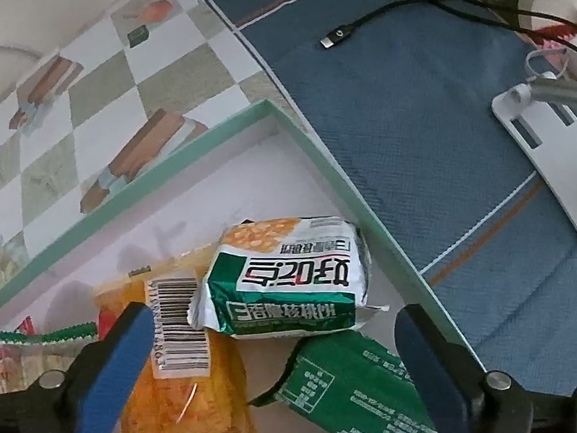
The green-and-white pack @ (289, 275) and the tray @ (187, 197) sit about 9.7 cm from each other.
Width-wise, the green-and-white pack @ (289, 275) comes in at 6.4 cm.
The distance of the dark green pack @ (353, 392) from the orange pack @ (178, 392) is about 6.7 cm.
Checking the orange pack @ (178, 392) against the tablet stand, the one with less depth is the orange pack.
